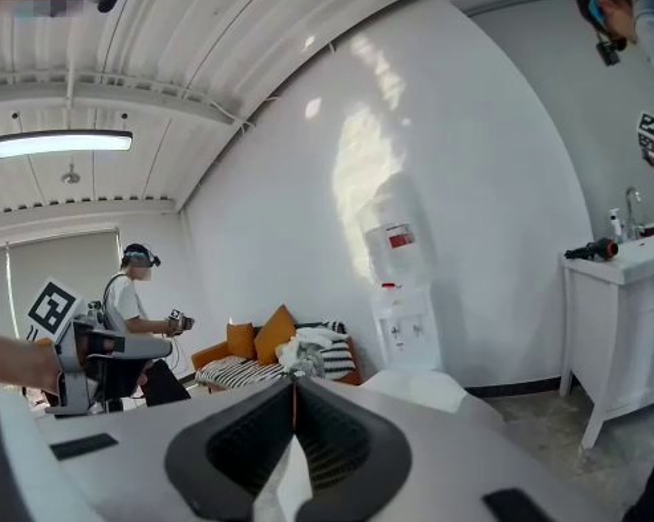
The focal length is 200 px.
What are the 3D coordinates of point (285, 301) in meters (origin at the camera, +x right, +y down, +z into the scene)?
(-0.365, 0.364, 1.737)

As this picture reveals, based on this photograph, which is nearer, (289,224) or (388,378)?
(388,378)

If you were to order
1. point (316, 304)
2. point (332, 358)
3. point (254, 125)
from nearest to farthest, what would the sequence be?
point (332, 358), point (316, 304), point (254, 125)

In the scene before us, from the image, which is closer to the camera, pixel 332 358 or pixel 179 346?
pixel 332 358

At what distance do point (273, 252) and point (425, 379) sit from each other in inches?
58.09

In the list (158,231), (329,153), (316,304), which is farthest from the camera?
(158,231)

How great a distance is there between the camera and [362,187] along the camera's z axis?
1.28m

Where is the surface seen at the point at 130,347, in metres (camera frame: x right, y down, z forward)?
(-0.231, 0.101, 0.158)

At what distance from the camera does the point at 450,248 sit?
41.01 inches

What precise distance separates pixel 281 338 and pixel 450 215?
1.44m

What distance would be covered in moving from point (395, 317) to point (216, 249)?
2.25 m

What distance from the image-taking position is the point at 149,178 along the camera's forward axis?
1.91 m

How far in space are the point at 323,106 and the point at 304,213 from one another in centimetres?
84.9

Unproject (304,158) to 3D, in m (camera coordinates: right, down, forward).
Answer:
(-0.161, -0.809, 1.485)

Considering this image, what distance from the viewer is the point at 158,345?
185 millimetres

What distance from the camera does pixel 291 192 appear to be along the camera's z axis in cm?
158.6

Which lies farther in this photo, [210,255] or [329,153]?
[210,255]

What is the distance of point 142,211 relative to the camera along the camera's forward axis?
219.2 cm

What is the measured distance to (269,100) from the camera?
1588 mm

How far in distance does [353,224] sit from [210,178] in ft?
6.85

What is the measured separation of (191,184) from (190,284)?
1.47 m

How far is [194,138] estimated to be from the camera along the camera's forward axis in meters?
1.73

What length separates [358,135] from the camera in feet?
4.08
